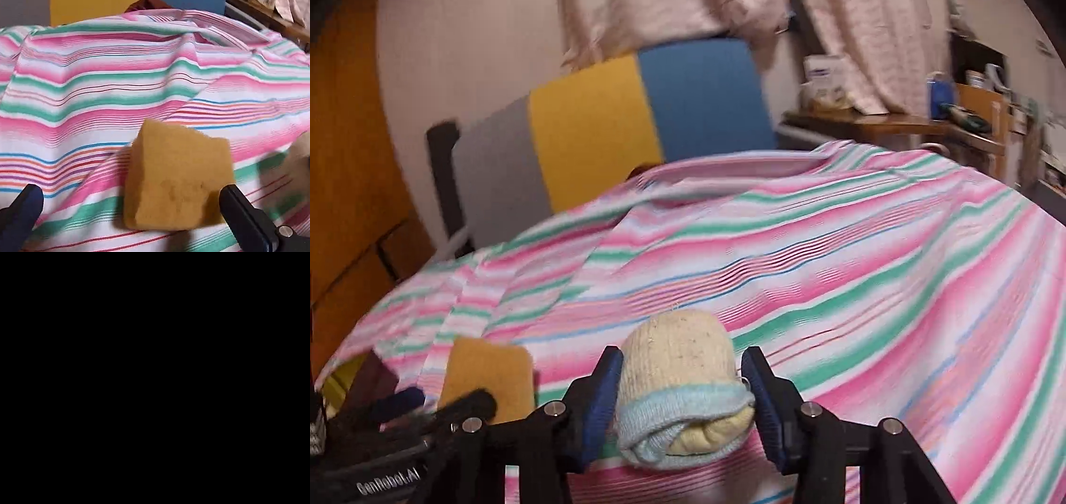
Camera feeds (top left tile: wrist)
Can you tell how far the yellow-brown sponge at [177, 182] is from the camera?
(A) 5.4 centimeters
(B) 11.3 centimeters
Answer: B
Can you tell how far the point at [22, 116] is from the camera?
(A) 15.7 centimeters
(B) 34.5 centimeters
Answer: A
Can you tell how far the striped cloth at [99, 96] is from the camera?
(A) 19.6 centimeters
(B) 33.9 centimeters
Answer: A
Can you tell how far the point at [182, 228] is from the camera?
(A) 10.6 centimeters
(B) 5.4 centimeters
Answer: A
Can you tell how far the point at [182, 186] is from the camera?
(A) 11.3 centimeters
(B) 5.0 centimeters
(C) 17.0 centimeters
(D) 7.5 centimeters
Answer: A
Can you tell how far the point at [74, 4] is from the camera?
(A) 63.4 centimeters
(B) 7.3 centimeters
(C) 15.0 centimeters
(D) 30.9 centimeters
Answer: A
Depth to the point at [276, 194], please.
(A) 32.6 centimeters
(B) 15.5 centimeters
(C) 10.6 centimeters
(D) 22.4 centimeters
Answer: B
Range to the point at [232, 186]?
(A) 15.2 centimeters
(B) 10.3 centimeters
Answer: B
